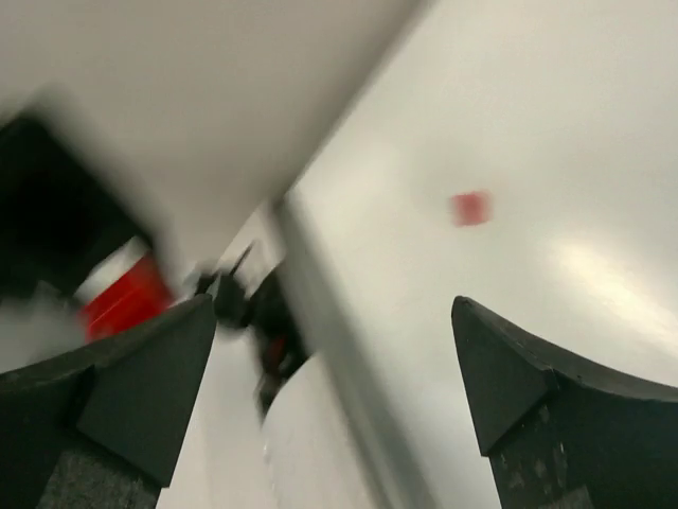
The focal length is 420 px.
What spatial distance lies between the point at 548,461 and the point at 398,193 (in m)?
0.490

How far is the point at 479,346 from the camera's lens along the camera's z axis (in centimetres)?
11.8

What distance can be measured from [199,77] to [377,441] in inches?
24.26

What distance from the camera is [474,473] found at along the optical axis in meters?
0.356

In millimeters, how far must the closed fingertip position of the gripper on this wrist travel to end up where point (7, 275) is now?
194

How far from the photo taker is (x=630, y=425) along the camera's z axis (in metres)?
0.055

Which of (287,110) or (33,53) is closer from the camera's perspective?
(33,53)

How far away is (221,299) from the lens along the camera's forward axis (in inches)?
22.18

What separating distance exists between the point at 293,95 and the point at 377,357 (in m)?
0.508

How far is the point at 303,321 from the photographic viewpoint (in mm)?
615

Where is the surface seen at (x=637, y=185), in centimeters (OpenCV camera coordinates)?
(23.7, -5.5, 33.8)

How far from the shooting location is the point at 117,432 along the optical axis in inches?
3.46

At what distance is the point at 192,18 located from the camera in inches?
25.10

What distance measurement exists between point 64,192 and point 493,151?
1.320 ft

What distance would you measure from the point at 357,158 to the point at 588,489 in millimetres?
615

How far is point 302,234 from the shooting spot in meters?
0.700

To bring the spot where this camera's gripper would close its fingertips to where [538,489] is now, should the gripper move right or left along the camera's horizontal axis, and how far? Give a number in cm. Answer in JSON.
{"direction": "right", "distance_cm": 4.4}

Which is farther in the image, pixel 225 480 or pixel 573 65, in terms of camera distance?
pixel 225 480

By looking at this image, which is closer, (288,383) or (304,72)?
(288,383)

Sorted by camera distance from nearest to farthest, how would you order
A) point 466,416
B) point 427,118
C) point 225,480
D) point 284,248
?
point 466,416, point 427,118, point 225,480, point 284,248

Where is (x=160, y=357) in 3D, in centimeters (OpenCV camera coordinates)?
(-4.9, 2.8, 10.7)

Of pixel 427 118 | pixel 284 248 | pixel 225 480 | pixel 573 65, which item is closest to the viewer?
pixel 573 65

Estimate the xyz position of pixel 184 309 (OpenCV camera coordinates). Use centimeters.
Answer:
(-5.0, 1.8, 12.7)

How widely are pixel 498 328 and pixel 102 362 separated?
0.093m

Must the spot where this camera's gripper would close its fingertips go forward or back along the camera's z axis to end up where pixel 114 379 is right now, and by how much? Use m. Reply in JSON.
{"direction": "back", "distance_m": 0.062}

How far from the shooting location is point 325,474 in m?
0.474

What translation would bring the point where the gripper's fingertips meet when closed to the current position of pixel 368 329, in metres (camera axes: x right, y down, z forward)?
(0.030, 0.076, 0.362)
